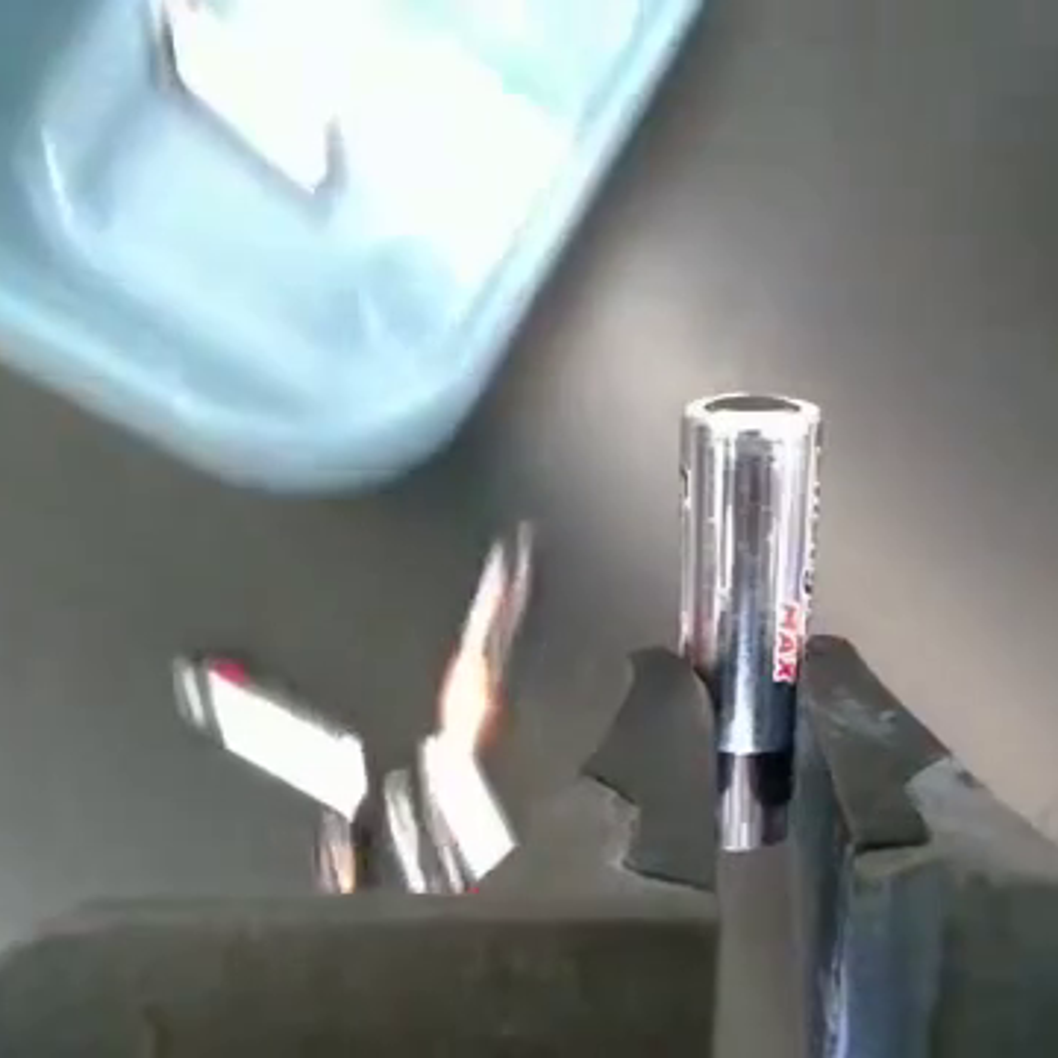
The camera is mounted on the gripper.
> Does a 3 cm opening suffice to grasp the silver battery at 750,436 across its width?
Yes
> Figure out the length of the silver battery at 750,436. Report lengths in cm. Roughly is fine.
Roughly 4 cm at its longest.
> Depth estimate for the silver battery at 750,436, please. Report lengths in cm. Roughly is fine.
It's 9 cm away.
